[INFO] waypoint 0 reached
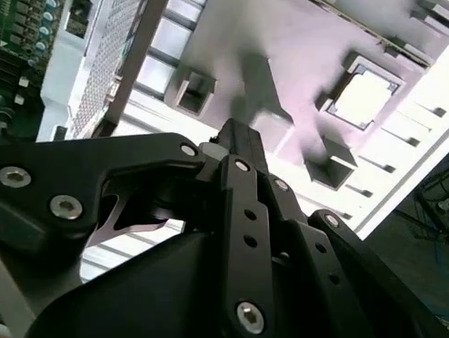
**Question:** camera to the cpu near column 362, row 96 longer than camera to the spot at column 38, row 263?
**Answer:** Yes.

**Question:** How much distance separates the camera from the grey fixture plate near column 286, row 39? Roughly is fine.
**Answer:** 34 cm.

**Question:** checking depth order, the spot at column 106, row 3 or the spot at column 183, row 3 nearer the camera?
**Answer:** The spot at column 106, row 3.

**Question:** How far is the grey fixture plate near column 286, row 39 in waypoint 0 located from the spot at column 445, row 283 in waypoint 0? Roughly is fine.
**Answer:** 184 cm.

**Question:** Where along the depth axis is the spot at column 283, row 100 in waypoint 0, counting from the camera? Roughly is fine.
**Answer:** 37 cm.

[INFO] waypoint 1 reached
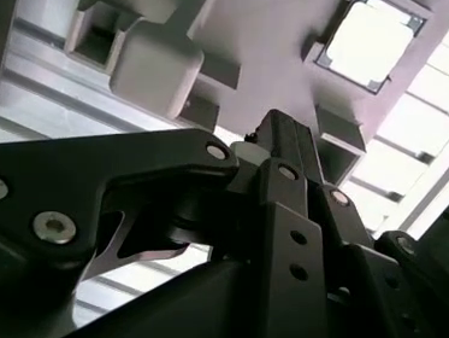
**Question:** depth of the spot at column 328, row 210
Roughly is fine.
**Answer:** 12 cm.

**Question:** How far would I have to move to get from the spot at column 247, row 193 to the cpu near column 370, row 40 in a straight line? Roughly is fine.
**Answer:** 21 cm.

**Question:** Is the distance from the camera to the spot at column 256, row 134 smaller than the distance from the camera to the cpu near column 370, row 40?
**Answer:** Yes.

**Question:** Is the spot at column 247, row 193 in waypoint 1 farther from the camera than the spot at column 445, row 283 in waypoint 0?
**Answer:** No.

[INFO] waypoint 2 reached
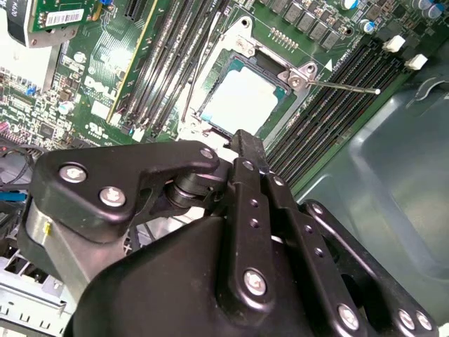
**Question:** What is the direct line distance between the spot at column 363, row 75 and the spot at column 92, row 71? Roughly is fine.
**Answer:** 20 cm.

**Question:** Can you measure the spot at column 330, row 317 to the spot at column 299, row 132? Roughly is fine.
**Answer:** 18 cm.

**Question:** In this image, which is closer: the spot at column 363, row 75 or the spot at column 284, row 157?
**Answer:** The spot at column 363, row 75.

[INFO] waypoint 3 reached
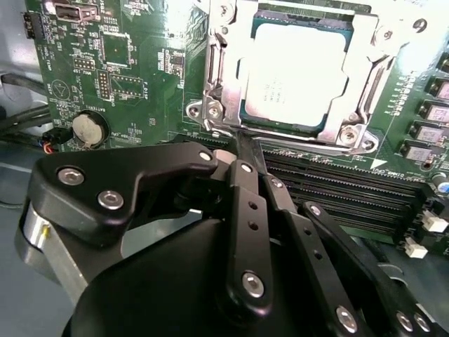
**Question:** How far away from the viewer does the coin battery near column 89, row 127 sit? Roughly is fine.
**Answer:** 17 cm.

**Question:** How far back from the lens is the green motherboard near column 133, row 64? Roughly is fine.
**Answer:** 15 cm.

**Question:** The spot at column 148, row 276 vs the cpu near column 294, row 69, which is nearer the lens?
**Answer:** The spot at column 148, row 276.

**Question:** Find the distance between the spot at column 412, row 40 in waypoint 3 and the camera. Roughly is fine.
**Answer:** 12 cm.

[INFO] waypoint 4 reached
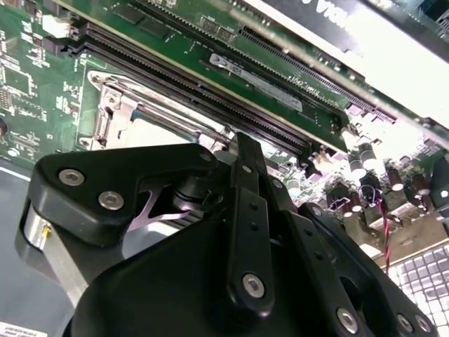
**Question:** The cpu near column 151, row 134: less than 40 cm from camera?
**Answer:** Yes.

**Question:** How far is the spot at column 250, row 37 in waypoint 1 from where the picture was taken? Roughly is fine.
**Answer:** 31 cm.

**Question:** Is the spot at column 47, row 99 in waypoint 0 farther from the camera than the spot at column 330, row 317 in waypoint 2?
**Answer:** Yes.

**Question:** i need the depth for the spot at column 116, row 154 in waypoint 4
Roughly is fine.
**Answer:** 9 cm.

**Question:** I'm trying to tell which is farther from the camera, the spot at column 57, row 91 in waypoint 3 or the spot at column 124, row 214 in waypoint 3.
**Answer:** The spot at column 57, row 91 in waypoint 3.

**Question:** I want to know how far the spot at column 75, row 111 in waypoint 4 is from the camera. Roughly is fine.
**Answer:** 18 cm.

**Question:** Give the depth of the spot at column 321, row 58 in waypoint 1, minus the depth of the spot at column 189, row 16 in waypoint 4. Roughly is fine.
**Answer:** 17 cm.

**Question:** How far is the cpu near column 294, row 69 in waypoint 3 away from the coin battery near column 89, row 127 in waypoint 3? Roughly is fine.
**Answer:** 13 cm.

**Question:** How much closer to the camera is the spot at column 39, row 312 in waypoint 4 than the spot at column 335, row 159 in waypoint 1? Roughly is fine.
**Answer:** 15 cm.

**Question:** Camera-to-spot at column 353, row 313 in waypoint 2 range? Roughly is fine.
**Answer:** 7 cm.

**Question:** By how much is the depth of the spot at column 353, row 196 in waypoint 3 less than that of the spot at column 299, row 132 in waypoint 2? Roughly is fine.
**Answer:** 6 cm.

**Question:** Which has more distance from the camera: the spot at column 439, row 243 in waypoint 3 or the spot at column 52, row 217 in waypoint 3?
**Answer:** The spot at column 439, row 243 in waypoint 3.

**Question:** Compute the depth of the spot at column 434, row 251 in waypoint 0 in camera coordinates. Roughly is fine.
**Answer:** 162 cm.

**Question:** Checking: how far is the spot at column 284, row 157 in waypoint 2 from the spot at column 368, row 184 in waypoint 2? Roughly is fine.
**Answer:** 7 cm.

